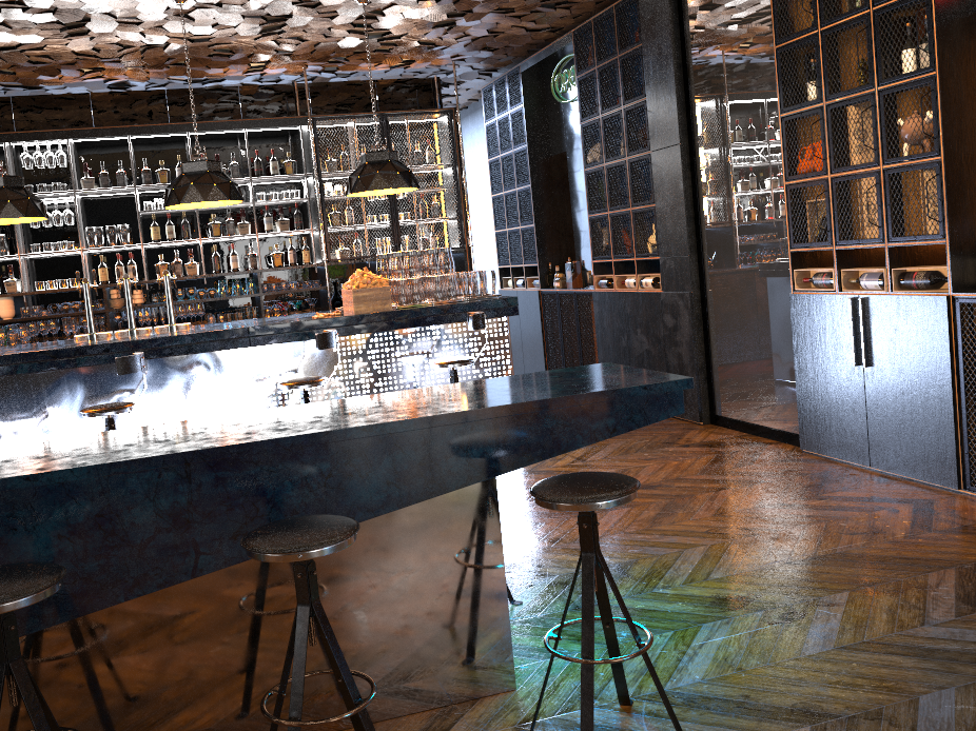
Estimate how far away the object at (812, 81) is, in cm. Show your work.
Opposite edges: (810, 58), (812, 100)
Real span ≈ 26.9 cm
Apparent span = sqrt((812 - 810)^2 + (100 - 58)^2) = 42 px
Focal length ≈ 930 px
Distance = focal length * real span / apparent span = 930 * 26.9 / 42 = 595.6 cm
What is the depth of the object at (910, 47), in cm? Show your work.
Opposite edges: (907, 22), (910, 72)
Real span ≈ 27.4 cm
Apparent span = sqrt((910 - 907)^2 + (72 - 22)^2) = 50 px
Distance = focal length * real span / apparent span = 930 * 27.4 / 50 = 509.6 cm
